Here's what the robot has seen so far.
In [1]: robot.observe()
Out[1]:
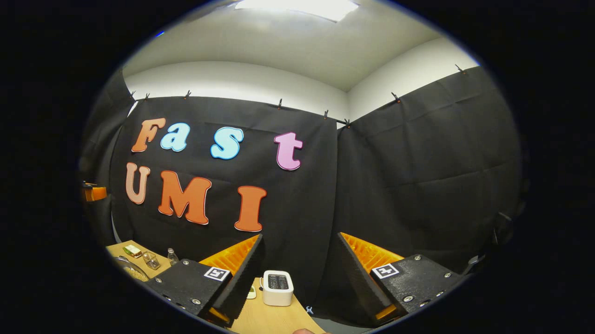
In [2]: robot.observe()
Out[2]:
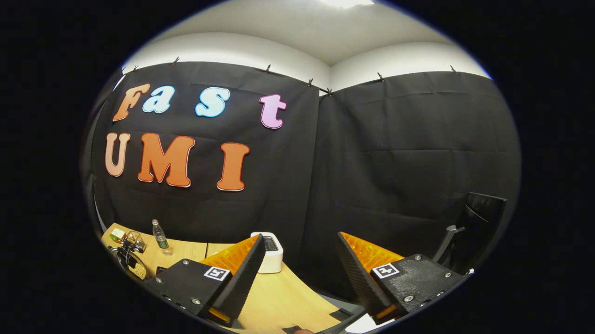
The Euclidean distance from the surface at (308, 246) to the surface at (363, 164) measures 32 inches.
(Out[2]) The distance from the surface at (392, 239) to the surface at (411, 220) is 6 inches.
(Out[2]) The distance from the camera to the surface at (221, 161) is 29 inches.
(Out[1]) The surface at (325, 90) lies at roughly 73 inches from the camera.
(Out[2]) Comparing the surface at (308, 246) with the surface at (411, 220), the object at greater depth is the surface at (308, 246).
